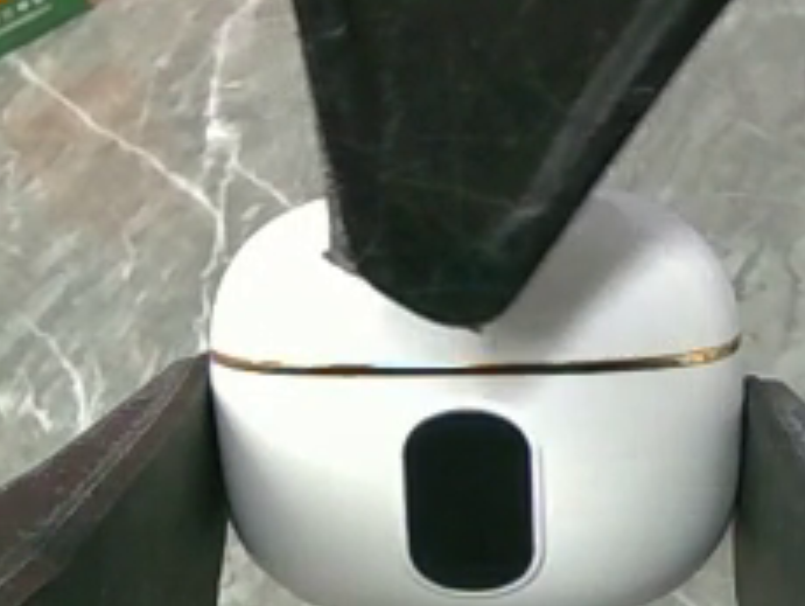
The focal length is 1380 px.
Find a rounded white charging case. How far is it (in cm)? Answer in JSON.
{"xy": [533, 464], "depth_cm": 12.9}
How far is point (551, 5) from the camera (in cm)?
10.1
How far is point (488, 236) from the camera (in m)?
0.107
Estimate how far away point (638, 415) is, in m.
0.128
